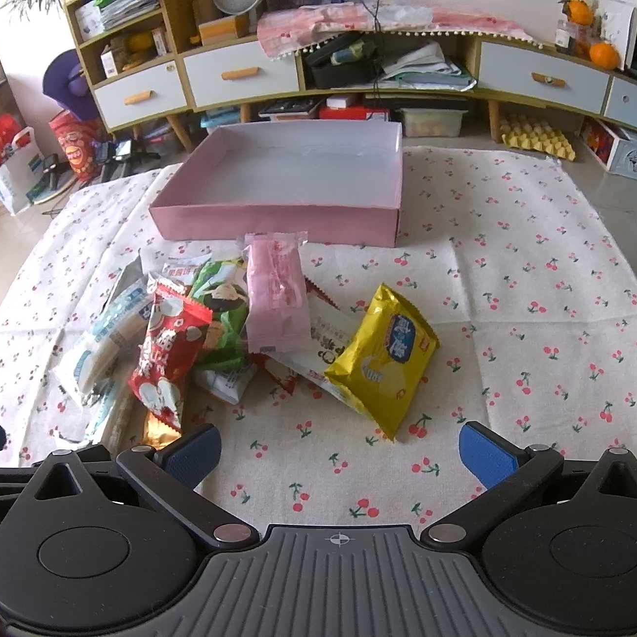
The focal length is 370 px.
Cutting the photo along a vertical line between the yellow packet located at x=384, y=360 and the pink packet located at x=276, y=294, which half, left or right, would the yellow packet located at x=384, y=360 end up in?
Right
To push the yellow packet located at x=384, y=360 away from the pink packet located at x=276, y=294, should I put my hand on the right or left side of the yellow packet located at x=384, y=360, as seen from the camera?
Left
